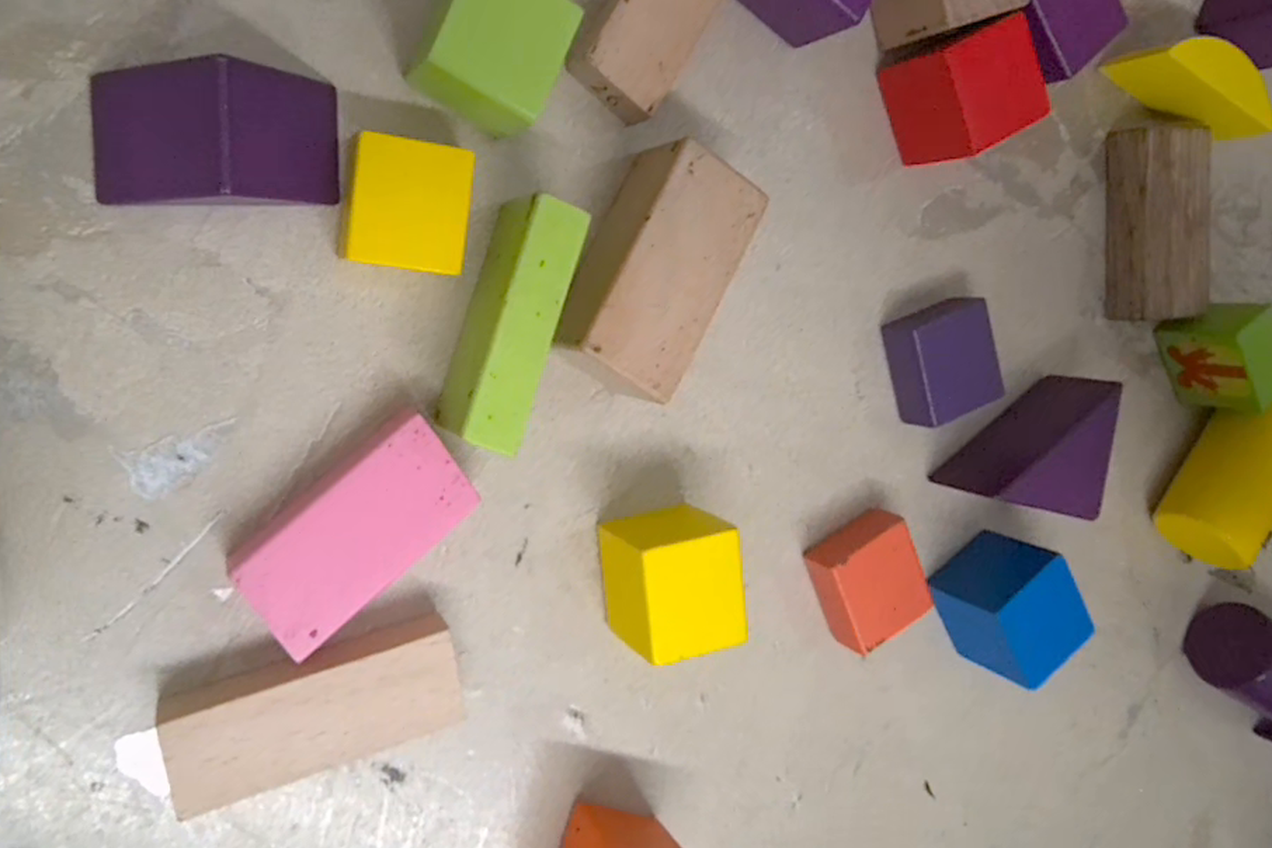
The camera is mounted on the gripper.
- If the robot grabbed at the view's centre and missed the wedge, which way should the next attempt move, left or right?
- Left
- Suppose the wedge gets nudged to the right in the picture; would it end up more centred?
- Yes
